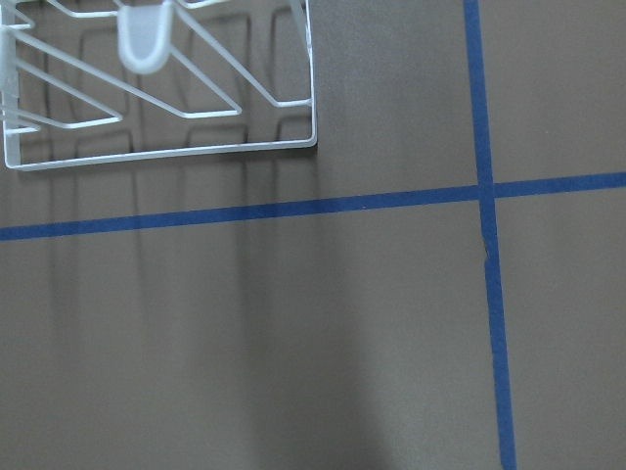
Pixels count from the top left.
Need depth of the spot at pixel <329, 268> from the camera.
Approx. 313 mm.
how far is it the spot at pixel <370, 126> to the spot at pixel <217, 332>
Approx. 179 mm.
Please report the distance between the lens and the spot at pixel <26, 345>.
Approx. 339 mm.
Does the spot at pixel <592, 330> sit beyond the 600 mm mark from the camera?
Nope.
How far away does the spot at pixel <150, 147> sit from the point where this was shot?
Approx. 327 mm.
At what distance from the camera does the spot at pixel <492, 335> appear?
Approx. 299 mm.
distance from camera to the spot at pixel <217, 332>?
Approx. 321 mm.
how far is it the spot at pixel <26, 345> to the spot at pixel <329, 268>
Approx. 235 mm.
